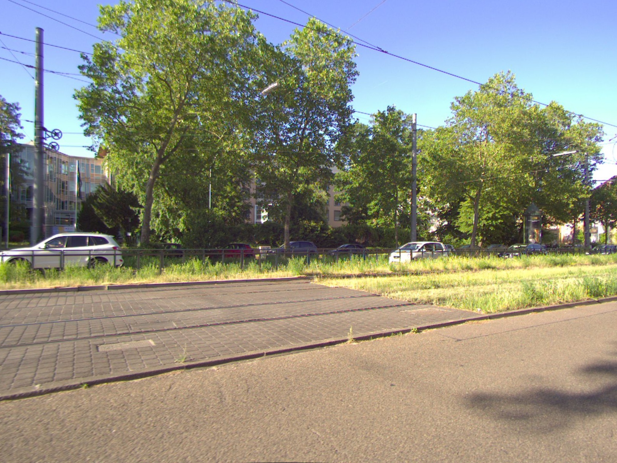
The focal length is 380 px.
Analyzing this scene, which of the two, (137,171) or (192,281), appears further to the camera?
(137,171)

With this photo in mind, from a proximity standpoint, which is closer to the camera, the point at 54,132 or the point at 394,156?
the point at 54,132

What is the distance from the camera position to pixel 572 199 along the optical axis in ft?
145

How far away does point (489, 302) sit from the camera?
7950 millimetres

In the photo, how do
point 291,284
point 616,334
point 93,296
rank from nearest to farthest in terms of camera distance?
point 616,334, point 93,296, point 291,284

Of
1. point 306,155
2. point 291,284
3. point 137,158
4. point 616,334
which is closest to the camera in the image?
point 616,334

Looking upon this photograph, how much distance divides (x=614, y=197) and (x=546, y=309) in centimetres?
5241

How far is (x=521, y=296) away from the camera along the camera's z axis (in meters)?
8.56

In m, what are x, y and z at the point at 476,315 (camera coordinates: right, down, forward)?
(3.09, 1.48, 7.16)

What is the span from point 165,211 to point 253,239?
9996 mm

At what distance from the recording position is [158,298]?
26.0 feet

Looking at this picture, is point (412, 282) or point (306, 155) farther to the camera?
point (306, 155)

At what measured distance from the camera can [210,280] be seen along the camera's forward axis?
37.2 ft

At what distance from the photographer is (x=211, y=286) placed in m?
10.0

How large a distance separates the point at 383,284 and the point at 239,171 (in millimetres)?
52700

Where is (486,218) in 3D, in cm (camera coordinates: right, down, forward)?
(2451, -165, 5394)

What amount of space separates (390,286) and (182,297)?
546 cm

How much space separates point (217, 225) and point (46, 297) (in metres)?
14.2

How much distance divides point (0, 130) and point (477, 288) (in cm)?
4679

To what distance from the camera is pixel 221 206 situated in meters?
59.2

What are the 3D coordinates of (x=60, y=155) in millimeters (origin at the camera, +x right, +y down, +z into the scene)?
(-45075, -13211, 66846)

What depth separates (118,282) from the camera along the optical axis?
32.7ft

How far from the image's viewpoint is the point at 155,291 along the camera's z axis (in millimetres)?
9073
